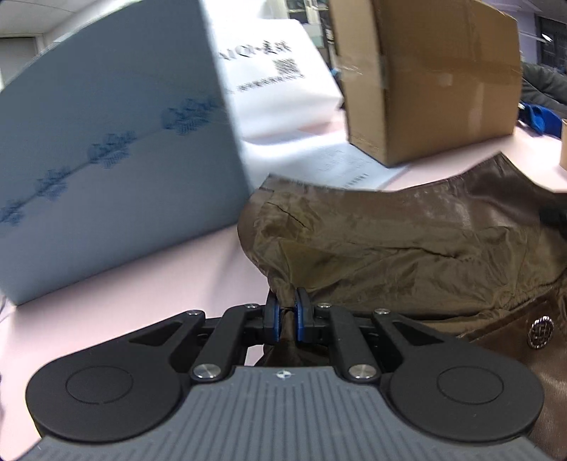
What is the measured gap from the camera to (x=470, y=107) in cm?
32.8

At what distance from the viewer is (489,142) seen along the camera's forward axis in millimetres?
389

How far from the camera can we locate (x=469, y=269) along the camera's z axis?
16.8cm

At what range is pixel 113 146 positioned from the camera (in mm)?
223

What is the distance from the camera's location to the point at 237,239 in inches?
11.59

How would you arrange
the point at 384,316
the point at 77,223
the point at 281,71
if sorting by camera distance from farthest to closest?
the point at 281,71
the point at 77,223
the point at 384,316

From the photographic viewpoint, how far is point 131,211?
10.71 inches

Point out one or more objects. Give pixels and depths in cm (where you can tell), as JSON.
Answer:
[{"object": "white bag", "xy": [276, 78], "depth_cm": 45.0}, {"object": "pale blue carton", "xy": [117, 142], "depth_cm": 22.3}, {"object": "taped cardboard box", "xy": [429, 82], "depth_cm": 28.8}, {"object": "brown jacket", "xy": [408, 241]}, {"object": "metal button", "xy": [541, 332]}, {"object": "pink table", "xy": [160, 280], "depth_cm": 26.5}]

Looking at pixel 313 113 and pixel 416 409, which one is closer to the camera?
pixel 416 409

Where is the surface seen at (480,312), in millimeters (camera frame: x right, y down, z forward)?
(135, 55, 140)

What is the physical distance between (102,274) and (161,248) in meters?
0.096

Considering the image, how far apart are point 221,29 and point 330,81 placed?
262 millimetres

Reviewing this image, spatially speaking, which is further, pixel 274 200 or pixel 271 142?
pixel 271 142

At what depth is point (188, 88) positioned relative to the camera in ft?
0.718

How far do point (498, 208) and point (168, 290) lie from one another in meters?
0.355

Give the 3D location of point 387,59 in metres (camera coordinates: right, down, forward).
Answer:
(0.126, -0.214, 0.261)

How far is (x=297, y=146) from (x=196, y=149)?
231 millimetres

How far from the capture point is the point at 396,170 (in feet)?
1.152
